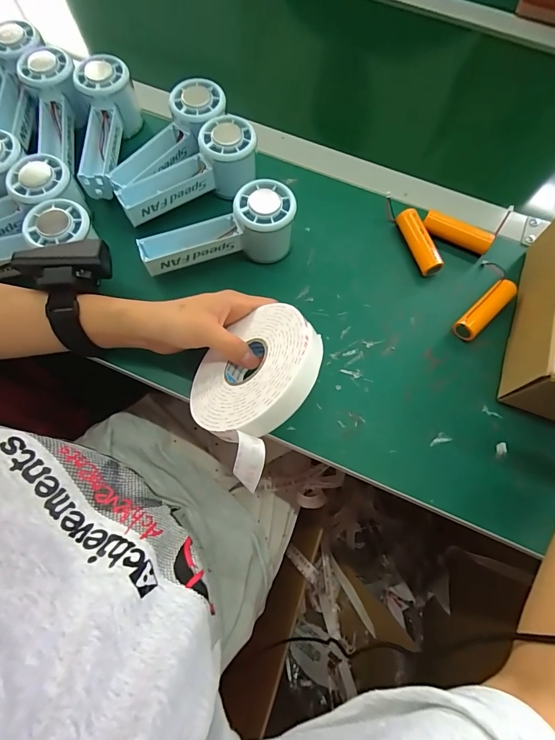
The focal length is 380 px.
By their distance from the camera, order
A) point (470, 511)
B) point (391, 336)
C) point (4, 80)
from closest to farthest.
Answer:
point (470, 511), point (391, 336), point (4, 80)

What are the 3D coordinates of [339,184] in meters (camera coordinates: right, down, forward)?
(0.071, -0.212, 0.431)

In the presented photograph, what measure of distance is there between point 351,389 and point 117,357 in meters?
0.223

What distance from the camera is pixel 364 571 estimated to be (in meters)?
0.821

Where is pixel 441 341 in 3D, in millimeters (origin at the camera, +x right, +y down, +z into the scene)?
(162, -28, 372)

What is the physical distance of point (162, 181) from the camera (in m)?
0.382

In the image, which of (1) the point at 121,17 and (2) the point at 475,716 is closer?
(2) the point at 475,716

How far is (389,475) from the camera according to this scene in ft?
1.073

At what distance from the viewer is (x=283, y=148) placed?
47.0 centimetres

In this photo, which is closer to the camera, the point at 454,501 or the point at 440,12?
the point at 454,501

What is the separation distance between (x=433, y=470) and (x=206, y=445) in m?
0.288

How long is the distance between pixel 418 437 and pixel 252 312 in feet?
0.609

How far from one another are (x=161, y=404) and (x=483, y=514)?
396 mm

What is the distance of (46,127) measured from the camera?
0.423 m

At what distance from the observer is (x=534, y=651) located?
0.199m

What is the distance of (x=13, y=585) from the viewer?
19.7 cm

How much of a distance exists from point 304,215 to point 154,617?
383 mm

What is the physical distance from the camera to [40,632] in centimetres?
18.7

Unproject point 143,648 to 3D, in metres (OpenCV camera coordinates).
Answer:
(-0.071, 0.147, 0.198)

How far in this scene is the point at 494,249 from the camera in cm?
40.2

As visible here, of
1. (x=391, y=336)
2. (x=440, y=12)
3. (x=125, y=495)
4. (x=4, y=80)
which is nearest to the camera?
(x=125, y=495)

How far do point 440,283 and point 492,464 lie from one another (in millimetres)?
186
